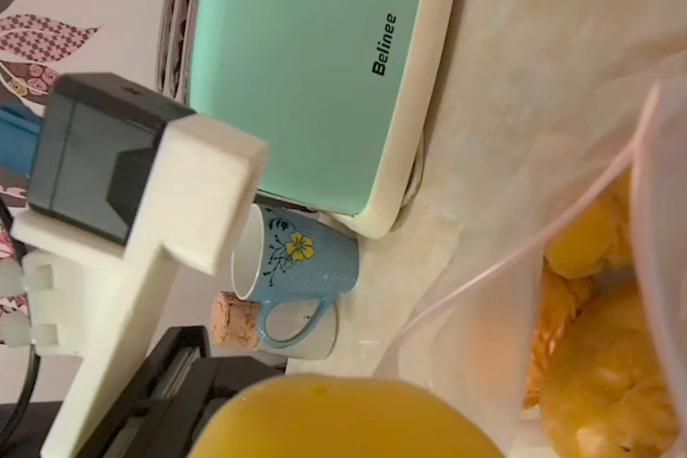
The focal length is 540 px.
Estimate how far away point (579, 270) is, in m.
0.258
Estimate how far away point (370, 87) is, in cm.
41.4
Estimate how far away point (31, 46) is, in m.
0.491
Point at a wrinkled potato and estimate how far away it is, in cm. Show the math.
Location: (608, 415)
Opposite edges: (541, 410), (662, 374)
Size in pixels = √((662 - 541)² + (410 - 374)²) = 126 px
Physical size ≈ 5.3 cm
Distance = focal length × physical size / size in pixels = 540 × 5.3 / 126 = 22.7 cm
